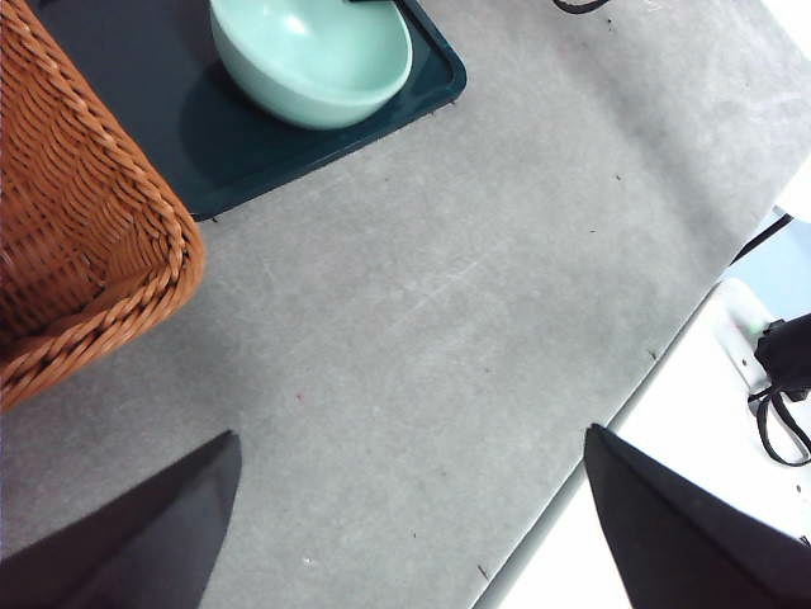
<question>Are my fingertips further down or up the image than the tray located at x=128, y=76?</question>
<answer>down</answer>
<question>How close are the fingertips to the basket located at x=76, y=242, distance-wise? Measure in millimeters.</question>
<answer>234</answer>
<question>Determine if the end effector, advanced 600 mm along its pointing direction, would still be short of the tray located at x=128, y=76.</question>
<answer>nope</answer>
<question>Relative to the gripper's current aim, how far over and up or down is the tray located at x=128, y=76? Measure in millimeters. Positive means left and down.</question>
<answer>[164, -78]</answer>
